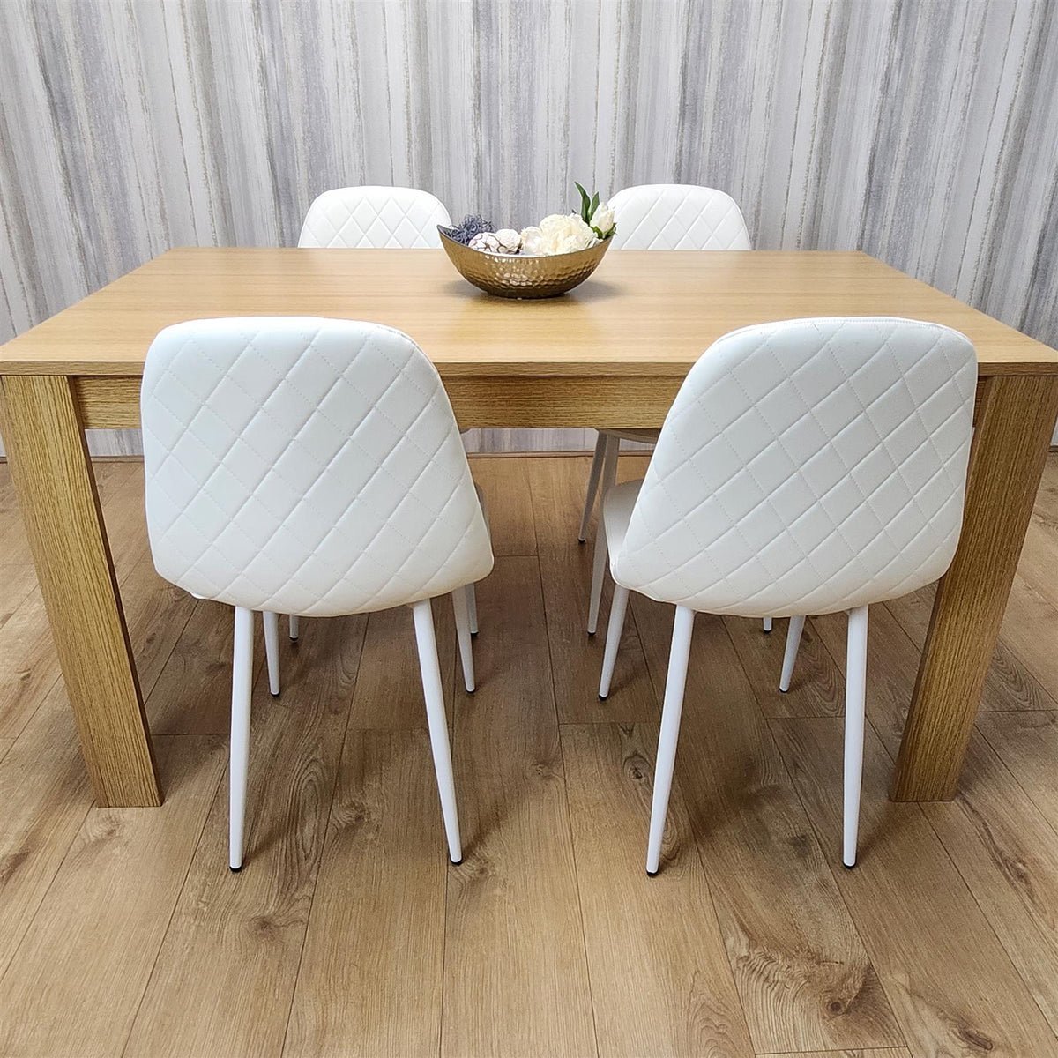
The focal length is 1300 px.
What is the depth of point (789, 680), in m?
2.492
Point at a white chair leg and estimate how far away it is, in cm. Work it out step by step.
Location: (670, 731)
Endpoints: (651, 873), (684, 607)
Span in the image = sqrt((684 - 651)^2 + (873 - 607)^2) = 268 px
Actual span ≈ 41.1 cm
Depth = focal length * actual span / span in the image = 1300 * 41.1 / 268 = 199.4 cm
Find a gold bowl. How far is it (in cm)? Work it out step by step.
Location: (524, 270)
Endpoints: (456, 268), (593, 270)
Span in the image = sqrt((593 - 456)^2 + (270 - 268)^2) = 137 px
Actual span ≈ 23.0 cm
Depth = focal length * actual span / span in the image = 1300 * 23.0 / 137 = 218.2 cm
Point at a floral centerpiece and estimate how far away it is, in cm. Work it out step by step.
Location: (531, 249)
Endpoints: (453, 263), (612, 237)
Span in the image = sqrt((612 - 453)^2 + (263 - 237)^2) = 161 px
Actual span ≈ 26.9 cm
Depth = focal length * actual span / span in the image = 1300 * 26.9 / 161 = 217.2 cm
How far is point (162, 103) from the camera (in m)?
3.105
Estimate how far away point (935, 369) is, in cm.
168.5
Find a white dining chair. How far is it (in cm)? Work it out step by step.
Location: (310, 494)
Endpoints: (234, 321), (458, 858)
Span in the image = sqrt((458 - 234)^2 + (858 - 321)^2) = 582 px
Actual span ≈ 78.0 cm
Depth = focal length * actual span / span in the image = 1300 * 78.0 / 582 = 174.2 cm
